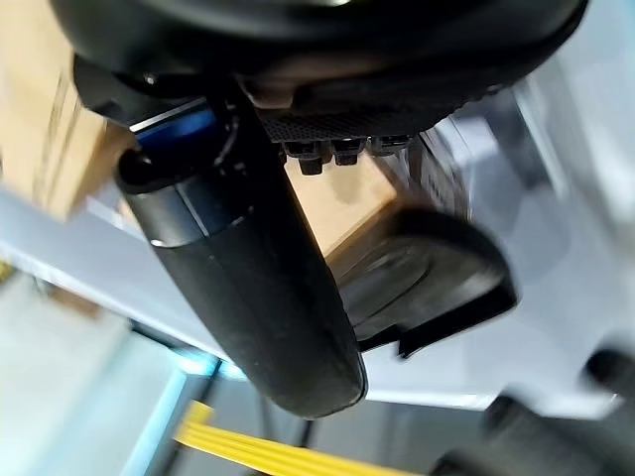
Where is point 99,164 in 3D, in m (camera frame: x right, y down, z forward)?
(-0.129, -0.048, 0.179)

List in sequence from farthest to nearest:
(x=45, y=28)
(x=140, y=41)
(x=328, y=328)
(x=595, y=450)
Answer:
(x=595, y=450) > (x=45, y=28) > (x=328, y=328) > (x=140, y=41)

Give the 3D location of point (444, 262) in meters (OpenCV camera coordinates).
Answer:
(0.105, 0.013, 0.248)

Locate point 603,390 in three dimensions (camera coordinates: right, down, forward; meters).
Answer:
(0.206, 0.104, 0.214)

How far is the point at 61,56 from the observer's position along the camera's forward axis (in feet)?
0.399

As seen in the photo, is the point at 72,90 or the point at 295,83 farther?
the point at 72,90

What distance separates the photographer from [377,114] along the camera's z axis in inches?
2.94

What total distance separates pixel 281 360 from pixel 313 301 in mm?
15

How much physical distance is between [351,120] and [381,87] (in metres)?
0.023

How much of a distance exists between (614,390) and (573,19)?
0.879 ft

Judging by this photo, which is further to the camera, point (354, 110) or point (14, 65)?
point (14, 65)

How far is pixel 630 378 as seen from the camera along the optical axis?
20.2cm

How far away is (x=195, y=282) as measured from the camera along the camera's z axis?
54 mm

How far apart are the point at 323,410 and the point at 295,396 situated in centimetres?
1.1

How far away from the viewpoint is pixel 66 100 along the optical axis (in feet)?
0.452

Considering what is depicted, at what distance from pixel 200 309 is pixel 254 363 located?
0.017m

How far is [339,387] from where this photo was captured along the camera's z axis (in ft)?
0.239

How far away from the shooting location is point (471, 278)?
0.256 m

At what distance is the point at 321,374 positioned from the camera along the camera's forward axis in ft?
0.226

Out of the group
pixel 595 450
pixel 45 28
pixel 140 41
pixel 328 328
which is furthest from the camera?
pixel 595 450

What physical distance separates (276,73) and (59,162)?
0.611ft

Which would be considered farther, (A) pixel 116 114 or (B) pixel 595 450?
(B) pixel 595 450

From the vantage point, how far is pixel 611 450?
0.590 feet
